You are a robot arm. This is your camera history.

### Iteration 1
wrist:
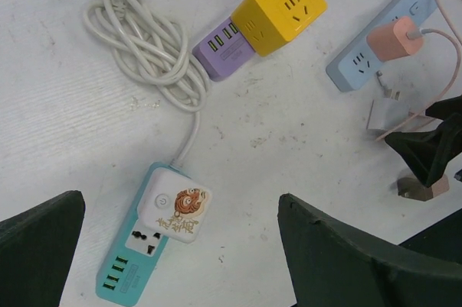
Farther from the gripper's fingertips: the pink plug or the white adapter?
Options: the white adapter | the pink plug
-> the pink plug
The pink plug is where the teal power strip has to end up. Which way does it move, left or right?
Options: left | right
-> right

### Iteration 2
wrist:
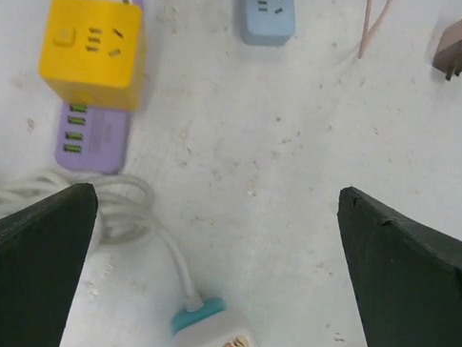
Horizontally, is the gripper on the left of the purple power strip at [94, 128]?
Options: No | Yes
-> No

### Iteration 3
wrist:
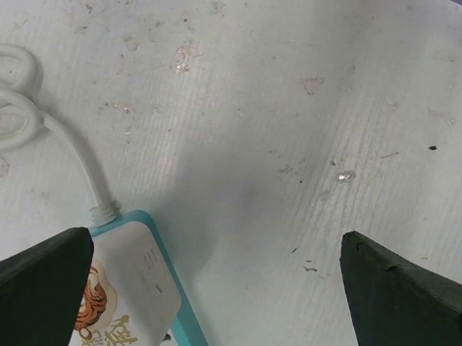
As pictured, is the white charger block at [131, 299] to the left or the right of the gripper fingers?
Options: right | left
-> left
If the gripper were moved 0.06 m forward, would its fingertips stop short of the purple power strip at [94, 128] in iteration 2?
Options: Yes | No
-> Yes
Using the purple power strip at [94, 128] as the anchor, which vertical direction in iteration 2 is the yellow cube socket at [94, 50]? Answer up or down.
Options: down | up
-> up
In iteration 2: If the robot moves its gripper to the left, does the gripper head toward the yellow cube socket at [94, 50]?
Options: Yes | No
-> Yes
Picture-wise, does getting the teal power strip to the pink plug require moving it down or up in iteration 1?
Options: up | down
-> up
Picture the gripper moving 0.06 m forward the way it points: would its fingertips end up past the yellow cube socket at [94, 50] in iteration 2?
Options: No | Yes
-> No
